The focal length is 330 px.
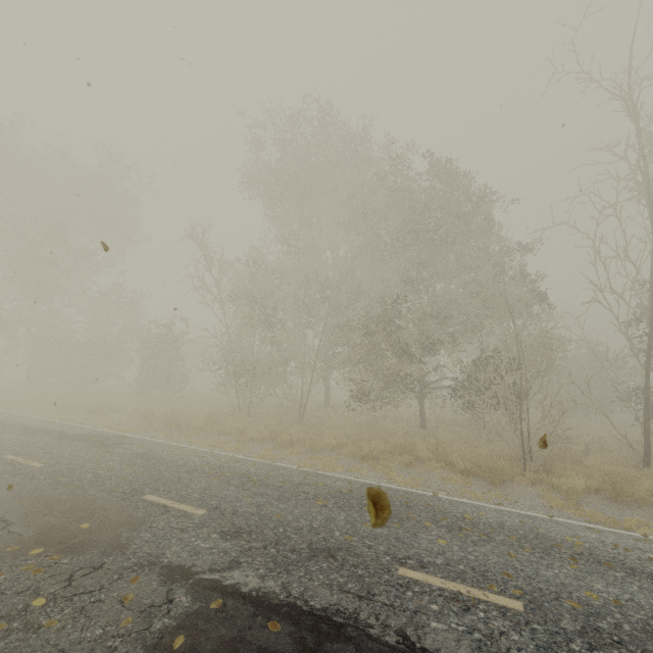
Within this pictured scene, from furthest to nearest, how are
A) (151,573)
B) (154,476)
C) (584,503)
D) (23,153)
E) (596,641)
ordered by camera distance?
(23,153), (584,503), (154,476), (151,573), (596,641)

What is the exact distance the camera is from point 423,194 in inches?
557

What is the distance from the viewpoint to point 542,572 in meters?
4.70

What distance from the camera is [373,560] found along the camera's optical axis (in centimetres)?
474

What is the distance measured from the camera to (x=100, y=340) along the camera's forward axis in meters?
23.5

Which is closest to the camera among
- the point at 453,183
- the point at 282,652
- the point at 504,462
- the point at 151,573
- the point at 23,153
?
the point at 282,652

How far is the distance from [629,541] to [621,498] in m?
3.69

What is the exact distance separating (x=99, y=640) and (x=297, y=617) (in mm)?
1976

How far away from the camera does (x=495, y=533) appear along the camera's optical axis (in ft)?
19.3

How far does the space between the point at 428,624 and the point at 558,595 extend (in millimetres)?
1984

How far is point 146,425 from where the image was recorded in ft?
44.9

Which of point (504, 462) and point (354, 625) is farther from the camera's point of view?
point (504, 462)

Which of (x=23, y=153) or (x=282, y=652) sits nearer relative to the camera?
(x=282, y=652)

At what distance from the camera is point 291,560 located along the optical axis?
464 centimetres

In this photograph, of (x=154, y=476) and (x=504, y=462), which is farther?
(x=504, y=462)

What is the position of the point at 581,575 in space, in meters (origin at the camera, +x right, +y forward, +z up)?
(3.65, 4.69, -3.58)

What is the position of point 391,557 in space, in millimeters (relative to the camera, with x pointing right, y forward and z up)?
(963, 4852, -3434)

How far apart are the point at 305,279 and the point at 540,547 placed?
49.1 ft

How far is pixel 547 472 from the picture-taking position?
10656 mm

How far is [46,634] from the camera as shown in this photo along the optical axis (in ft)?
10.8

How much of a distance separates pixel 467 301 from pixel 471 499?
962 centimetres

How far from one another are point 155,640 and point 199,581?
0.86m

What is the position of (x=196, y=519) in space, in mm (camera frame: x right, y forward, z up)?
(-2247, 5641, -3340)
